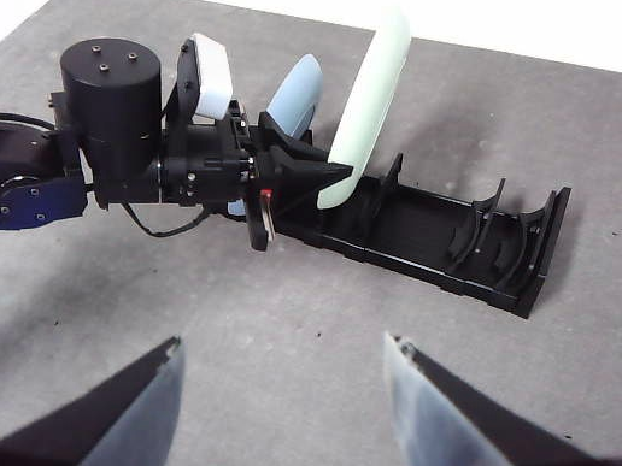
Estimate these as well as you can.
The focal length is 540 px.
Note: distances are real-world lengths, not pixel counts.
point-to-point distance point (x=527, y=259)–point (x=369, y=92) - 0.26 m
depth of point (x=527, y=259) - 0.57 m
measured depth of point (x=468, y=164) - 0.70 m
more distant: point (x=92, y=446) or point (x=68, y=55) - point (x=68, y=55)
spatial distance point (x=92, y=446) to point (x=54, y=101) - 0.36 m
